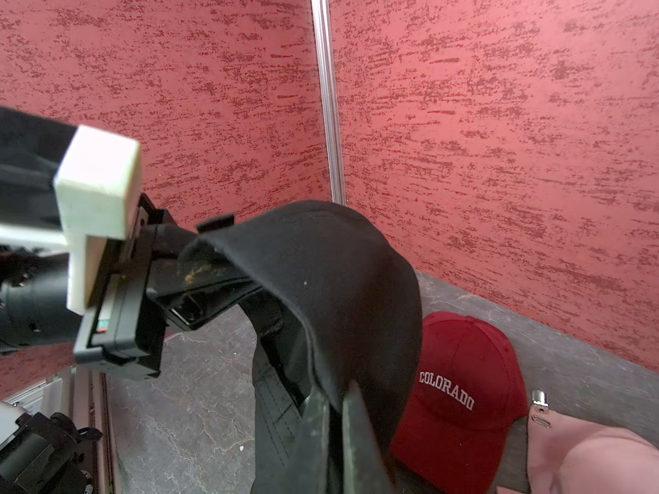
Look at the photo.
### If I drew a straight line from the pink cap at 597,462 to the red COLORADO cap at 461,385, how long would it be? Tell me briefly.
Around 5.8 inches.

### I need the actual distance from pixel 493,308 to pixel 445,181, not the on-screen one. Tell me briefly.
I get 11.4 inches.

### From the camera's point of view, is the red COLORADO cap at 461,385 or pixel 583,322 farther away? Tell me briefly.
Pixel 583,322 is more distant.

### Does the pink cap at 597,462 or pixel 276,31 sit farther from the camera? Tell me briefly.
Pixel 276,31, by depth.

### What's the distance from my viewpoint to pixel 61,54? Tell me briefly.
Somewhere near 18.9 inches.

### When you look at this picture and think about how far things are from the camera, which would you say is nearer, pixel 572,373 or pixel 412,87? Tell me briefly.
Pixel 572,373.

